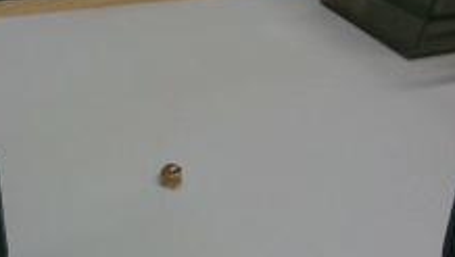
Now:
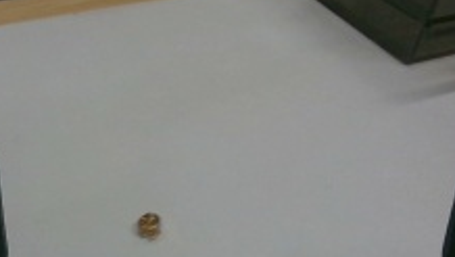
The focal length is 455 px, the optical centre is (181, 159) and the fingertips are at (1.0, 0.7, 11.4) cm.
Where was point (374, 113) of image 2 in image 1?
[380, 99]
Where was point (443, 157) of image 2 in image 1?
[444, 143]
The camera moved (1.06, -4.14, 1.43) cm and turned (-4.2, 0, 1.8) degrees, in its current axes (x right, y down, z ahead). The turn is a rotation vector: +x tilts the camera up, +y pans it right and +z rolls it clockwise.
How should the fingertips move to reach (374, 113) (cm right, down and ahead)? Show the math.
Match in image 1: (380, 99)
Lens distortion: small
Without the rotation = (380, 99) rotated by (4.2, 0, -1.8) degrees = (380, 58)
Parallax in y = 58 - 113 = -55 px
Pixels from centre = 58 - 159 = -101 px
Depth = (focal length · move down - pixels from centre · move ahead) / parallax = (455 · (-4.14) - (-101) · 1.43) / (-55) = (-1883.7 - (-144.43)) / (-55) = -1739.27 / (-55) = 31.6 cm
Right of the camera = (x - centre x) · depth / focal length = (374 - 181) · 31.6 / 455 = 13.4 cm
Down from the camera = (y - centre y) · depth / focal length = (113 - 159) · 31.6 / 455 = -3.2 cm
From the fingertips = (right, down, depth) - fingertips = (13.4, -3.2, 31.6) - (1.0, 0.7, 11.4) = (12.4, -3.9, 20.2) cm
Between the fingers? no
